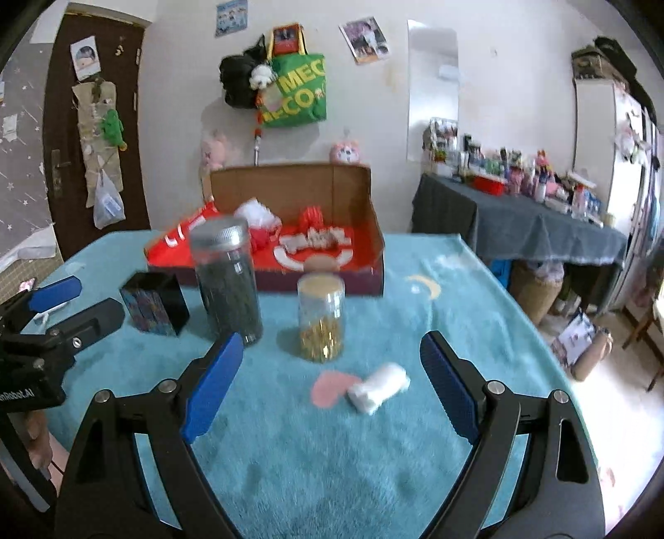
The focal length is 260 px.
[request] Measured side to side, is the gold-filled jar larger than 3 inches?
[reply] No.
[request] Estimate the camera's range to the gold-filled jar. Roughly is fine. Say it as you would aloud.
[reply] Eight inches.
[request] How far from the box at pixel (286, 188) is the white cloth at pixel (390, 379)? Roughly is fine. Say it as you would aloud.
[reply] Seventeen inches.
